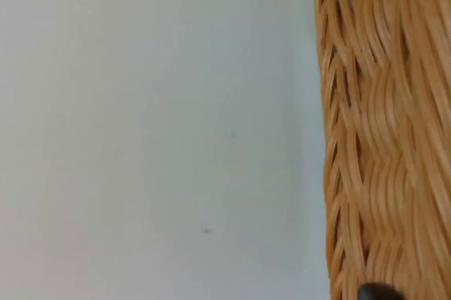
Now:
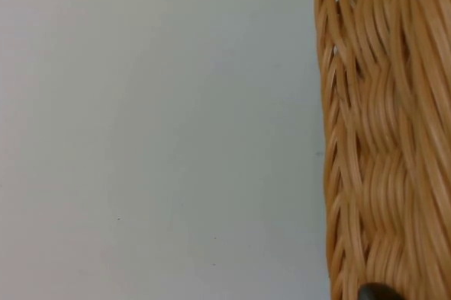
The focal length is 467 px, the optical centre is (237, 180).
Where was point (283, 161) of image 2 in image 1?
[181, 238]
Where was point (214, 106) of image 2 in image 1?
[100, 188]
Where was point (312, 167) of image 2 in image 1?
[215, 241]
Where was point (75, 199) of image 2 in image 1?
out of view
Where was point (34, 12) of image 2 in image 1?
out of view
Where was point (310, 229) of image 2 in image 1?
out of view
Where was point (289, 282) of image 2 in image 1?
out of view
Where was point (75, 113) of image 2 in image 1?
out of view
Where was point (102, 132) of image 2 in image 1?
out of view
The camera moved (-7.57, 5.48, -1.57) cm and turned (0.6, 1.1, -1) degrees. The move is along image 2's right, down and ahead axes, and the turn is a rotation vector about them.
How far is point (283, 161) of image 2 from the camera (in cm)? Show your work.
Same point in image 1: (181, 238)
Lens distortion: small
With the camera's turn undone = (181, 238) rotated by (-0.6, -1.1, 1) degrees = (171, 242)
Disparity in x = 171 - 283 = -112 px
Pixels from centre = 171 - 237 = -66 px
Depth = (focal length * move right - pixels from centre * move ahead) / disparity = (467 * (-7.57) - (-66) * (-1.57)) / (-112) = (-3535.19 - 103.62) / (-112) = -3638.81 / (-112) = 32.5 cm
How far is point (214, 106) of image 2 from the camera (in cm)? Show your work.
Same point in image 1: (100, 188)
Lens distortion: small
With the camera's turn undone = (100, 188) rotated by (-0.6, -1.1, 1) degrees = (90, 190)
Disparity in x = 90 - 214 = -124 px
Pixels from centre = 90 - 237 = -147 px
Depth = (focal length * move right - pixels from centre * move ahead) / disparity = (467 * (-7.57) - (-147) * (-1.57)) / (-124) = (-3535.19 - 230.79) / (-124) = -3765.98 / (-124) = 30.4 cm
